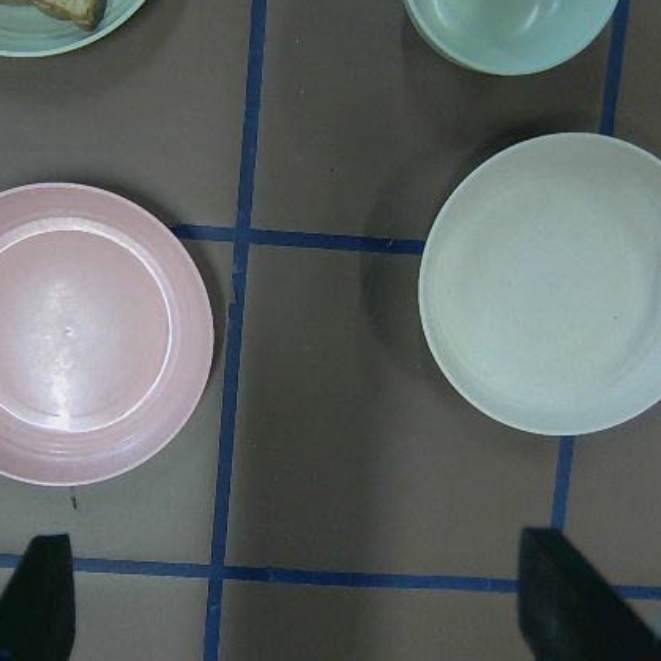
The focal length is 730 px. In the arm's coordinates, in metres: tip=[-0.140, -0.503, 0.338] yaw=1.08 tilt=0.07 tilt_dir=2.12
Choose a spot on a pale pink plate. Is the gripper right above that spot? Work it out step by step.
Pale pink plate: pixel (60, 317)
Where the gripper would land: (238, 342)
Gap right in the image ~ -0.122 m
Gap up in the image ~ 0.021 m
Image right, in the arm's axes = (cos(yaw), sin(yaw)) = (cos(1.08), sin(1.08)) = (0.471, 0.882)
Image up, in the arm's axes = (-sin(yaw), cos(yaw)) = (-0.882, 0.471)
Move = gap right * image right + gap up * image up = -0.122 * (0.471, 0.882) + 0.021 * (-0.882, 0.471) = (-0.076, -0.098) m
Goal = tip + move = (-0.140, -0.503) + (-0.076, -0.098) = (-0.216, -0.601) m
Distance to move = sqrt((-0.076)**2 + (-0.098)**2) = 0.124 m
Lined up (within 0.02 m)? 0.124 >= 0.02, so no
